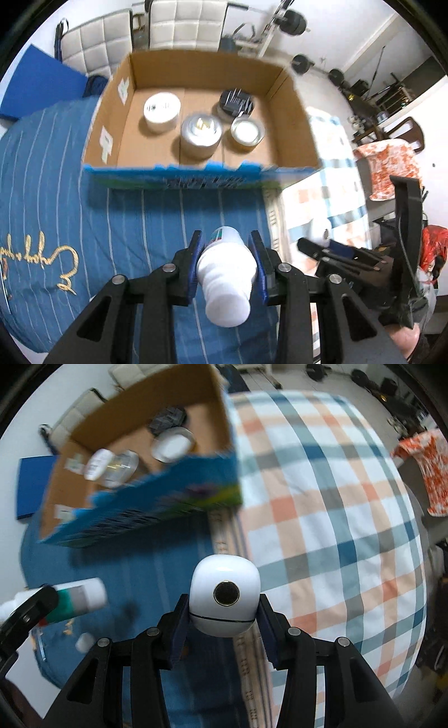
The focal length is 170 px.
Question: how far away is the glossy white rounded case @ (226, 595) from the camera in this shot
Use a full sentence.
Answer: Relative to the camera, the glossy white rounded case @ (226, 595) sits at a depth of 10.3 centimeters.

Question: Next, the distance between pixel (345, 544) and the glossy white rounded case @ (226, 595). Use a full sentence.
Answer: Between pixel (345, 544) and the glossy white rounded case @ (226, 595), the distance is 14.6 centimeters.

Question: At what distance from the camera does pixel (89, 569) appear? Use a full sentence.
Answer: The distance between the camera and pixel (89, 569) comes out to 22.4 centimeters.

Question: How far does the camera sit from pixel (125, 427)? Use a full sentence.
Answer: Judging by eye, pixel (125, 427) is 22.9 centimeters from the camera.

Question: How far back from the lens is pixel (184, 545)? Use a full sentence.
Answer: The camera is separated from pixel (184, 545) by 19.3 centimeters.

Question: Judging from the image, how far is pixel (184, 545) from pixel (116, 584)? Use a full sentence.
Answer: Going straight from pixel (184, 545) to pixel (116, 584) covers 12.4 centimeters.

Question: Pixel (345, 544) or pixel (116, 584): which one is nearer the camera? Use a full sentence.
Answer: Depth-wise, of pixel (345, 544) and pixel (116, 584), the nearer is pixel (345, 544).

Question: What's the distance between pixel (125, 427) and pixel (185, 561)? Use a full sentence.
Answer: The distance separating pixel (125, 427) and pixel (185, 561) is roughly 29.8 centimeters.

